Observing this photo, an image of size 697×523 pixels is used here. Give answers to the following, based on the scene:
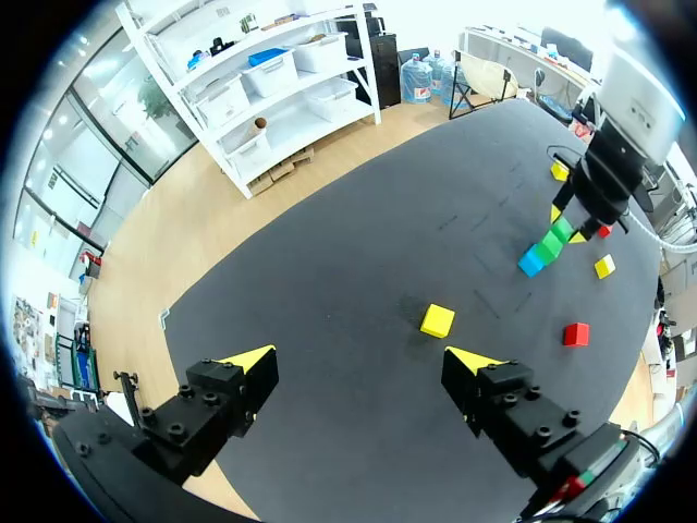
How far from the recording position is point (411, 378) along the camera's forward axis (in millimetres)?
250

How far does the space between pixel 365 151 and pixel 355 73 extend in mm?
645

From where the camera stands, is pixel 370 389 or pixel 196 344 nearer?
pixel 370 389

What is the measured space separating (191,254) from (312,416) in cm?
161.4

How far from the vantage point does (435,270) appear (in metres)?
0.30

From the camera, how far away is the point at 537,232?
0.953 ft

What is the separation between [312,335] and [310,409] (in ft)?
0.33

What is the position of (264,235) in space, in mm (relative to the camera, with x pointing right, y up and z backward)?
(-159, 51, -361)

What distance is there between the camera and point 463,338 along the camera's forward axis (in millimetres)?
257

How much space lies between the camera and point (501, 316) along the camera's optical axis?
25.8 centimetres

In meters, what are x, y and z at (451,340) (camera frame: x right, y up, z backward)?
(0.115, -0.092, -0.259)

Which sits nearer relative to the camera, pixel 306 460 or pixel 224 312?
pixel 306 460

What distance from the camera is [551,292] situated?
9.94 inches

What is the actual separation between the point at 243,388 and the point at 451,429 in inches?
10.45

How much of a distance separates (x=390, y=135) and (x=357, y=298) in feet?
5.08

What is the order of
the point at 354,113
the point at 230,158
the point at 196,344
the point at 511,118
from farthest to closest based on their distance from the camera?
the point at 354,113 > the point at 230,158 > the point at 511,118 > the point at 196,344

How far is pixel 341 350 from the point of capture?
27.6cm

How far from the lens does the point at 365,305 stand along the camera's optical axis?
0.29 m

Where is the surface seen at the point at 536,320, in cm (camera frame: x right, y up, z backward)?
(24.9, -7.6, -24.4)

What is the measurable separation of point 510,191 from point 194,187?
229.3 cm

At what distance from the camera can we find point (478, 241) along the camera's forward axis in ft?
0.99

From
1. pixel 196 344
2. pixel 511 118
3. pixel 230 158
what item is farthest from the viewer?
pixel 230 158

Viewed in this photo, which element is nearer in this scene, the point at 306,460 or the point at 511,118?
the point at 306,460
